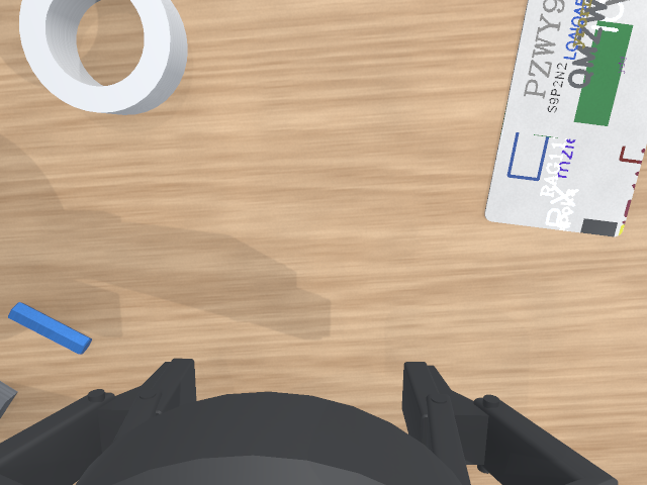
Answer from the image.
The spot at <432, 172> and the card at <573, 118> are 5.4 centimeters apart.
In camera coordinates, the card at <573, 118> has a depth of 17.3 centimeters.
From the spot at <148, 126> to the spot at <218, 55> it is 3.8 centimeters.
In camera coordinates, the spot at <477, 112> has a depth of 17.4 centimeters.
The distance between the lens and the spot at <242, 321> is 19.3 centimeters.
